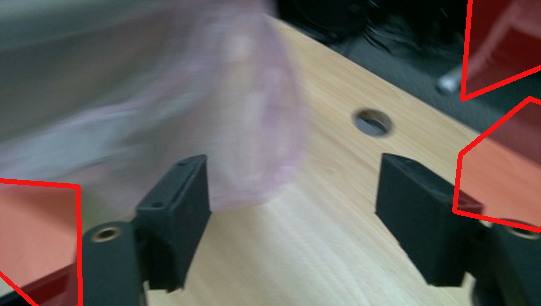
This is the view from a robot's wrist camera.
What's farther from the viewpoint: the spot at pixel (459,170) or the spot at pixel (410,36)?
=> the spot at pixel (410,36)
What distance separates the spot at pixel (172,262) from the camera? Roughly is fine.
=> approximately 7 cm
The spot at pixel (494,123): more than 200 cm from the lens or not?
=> no
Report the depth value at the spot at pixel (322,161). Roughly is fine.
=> approximately 30 cm
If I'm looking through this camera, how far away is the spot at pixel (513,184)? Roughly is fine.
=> approximately 29 cm
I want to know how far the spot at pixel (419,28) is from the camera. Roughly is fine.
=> approximately 151 cm
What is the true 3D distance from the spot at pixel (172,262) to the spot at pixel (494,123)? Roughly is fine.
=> approximately 164 cm
